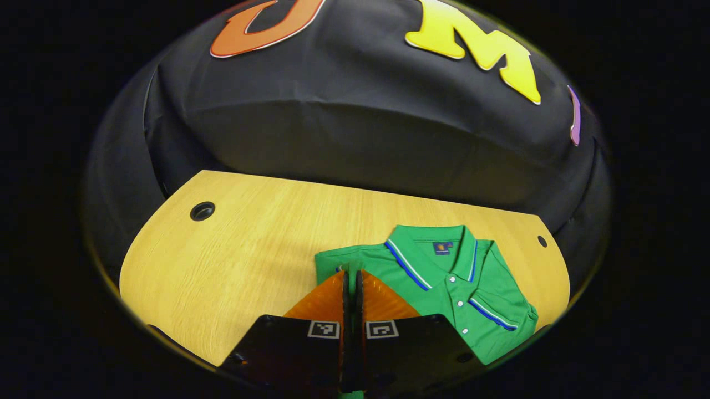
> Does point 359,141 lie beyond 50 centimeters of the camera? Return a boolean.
false
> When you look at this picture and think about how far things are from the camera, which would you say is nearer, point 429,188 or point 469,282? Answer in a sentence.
I'd say point 469,282.
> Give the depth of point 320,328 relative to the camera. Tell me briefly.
Looks like 6.0 centimeters.
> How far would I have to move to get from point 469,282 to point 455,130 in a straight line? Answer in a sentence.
I'd say 27.7 centimeters.
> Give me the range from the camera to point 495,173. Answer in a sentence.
The depth is 29.1 centimeters.
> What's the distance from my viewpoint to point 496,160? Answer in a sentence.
I'd estimate 27.0 centimeters.
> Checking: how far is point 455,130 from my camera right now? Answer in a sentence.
That's 24.6 centimeters.
